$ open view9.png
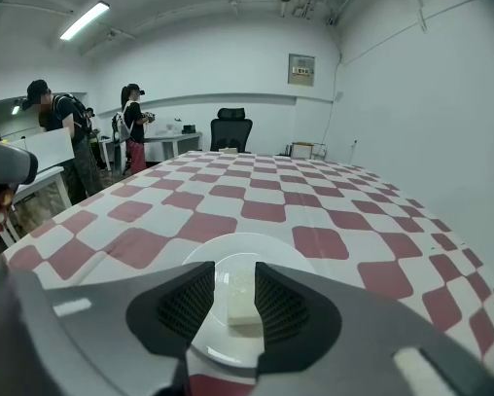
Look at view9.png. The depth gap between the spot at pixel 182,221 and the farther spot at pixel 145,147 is 2.681 metres.
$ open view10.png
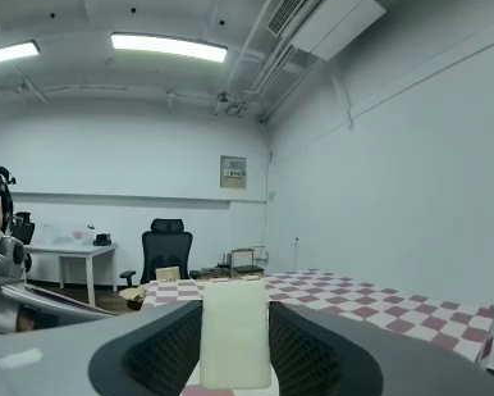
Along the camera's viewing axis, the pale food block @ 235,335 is 0.085 metres out.
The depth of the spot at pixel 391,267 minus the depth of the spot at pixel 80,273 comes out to -0.914 metres.
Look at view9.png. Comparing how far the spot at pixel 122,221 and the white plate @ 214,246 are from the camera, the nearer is the white plate @ 214,246.
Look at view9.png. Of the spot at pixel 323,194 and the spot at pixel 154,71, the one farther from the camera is the spot at pixel 154,71.
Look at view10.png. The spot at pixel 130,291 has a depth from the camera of 1.271 metres.
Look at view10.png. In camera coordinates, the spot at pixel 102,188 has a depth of 2.492 metres.
